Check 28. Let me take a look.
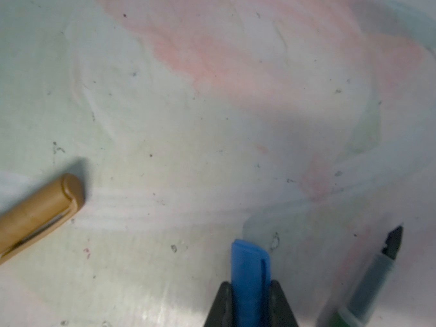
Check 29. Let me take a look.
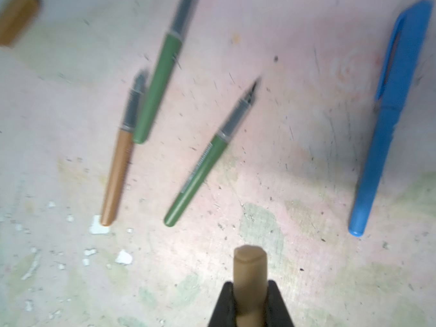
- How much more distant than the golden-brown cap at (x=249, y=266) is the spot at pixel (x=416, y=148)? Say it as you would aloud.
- forty-three millimetres
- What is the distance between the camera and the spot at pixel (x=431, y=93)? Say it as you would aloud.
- one hundred twenty millimetres
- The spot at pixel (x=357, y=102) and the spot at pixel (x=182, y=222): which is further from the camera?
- the spot at pixel (x=182, y=222)
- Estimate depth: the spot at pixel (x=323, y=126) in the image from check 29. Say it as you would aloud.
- one hundred forty-two millimetres
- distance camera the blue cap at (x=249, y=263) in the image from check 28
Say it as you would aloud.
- eighty-seven millimetres
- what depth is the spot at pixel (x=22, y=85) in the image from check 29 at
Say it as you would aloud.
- two hundred seventeen millimetres
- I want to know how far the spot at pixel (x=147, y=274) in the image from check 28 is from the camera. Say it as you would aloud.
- one hundred five millimetres
